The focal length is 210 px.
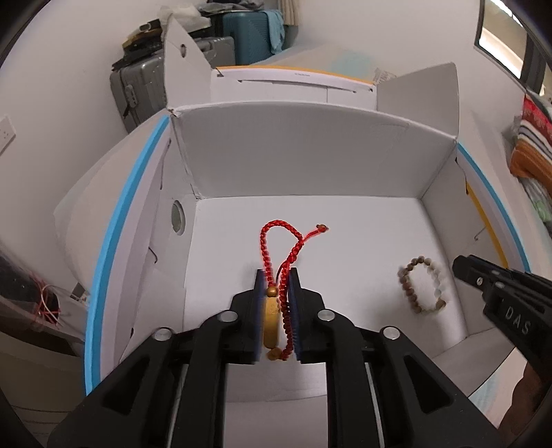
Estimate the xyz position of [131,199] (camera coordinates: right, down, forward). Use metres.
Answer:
(-0.084, -0.016, 0.103)

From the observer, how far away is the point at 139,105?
474 millimetres

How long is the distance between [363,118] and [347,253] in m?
0.140

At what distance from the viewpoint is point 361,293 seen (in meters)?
0.192

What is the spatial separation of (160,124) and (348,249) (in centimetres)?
21.8

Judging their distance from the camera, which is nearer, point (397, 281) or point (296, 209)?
point (397, 281)

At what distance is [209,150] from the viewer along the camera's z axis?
0.629ft

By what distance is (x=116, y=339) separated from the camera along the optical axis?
0.073m

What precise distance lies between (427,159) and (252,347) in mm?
280

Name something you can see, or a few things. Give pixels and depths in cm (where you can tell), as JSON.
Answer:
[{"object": "open white box", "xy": [310, 161], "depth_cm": 21.5}, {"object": "bead bracelet", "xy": [422, 287]}, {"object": "red braided cord bracelet", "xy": [281, 246]}]

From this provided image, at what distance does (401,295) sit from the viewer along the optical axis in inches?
7.47

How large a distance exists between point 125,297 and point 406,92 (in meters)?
0.450

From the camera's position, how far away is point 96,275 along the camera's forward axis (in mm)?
73

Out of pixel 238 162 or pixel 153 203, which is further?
pixel 238 162

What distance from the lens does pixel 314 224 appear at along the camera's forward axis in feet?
0.773

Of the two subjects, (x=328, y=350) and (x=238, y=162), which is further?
(x=238, y=162)

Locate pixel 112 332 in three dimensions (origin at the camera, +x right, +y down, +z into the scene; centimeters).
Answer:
(-7.9, 5.2, 7.2)

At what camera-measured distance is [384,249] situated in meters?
0.221
